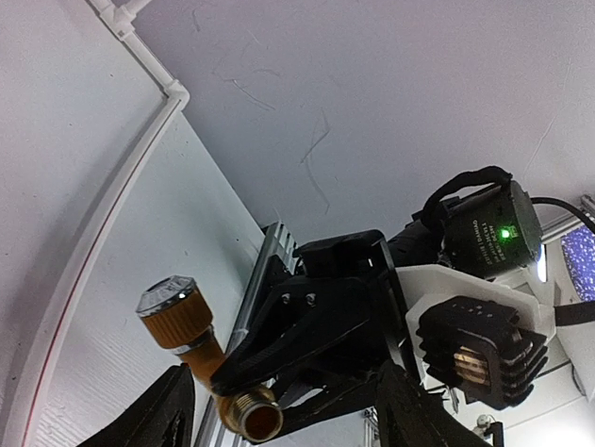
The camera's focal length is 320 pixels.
How far apart are the spot at (271, 330) and the spot at (447, 125) in real space, point to point? No need to be exact.
Answer:
556 millimetres
Is it the case that the spot at (163, 352) lies farther from the camera than the spot at (447, 125)? (yes/no)
Answer:
no
What depth does the camera see the spot at (286, 21) at? No need to be exact.
Answer:
498 millimetres
Which is closer: the spot at (151, 78), the spot at (446, 354)?
Answer:
the spot at (446, 354)
What's the camera depth reading for the spot at (271, 330)? No need to be exact.
Answer:
167 millimetres
What's the as-the-crow-flies distance from the spot at (151, 78) to the spot at (286, 21)? No need to be exact.
Answer:
267 millimetres
What is the distance between the camera and the spot at (448, 88)? No need to be exact.
Answer:
522 millimetres
distance the spot at (163, 352) and the spot at (446, 354)
No need to be exact.
Answer:
317 millimetres
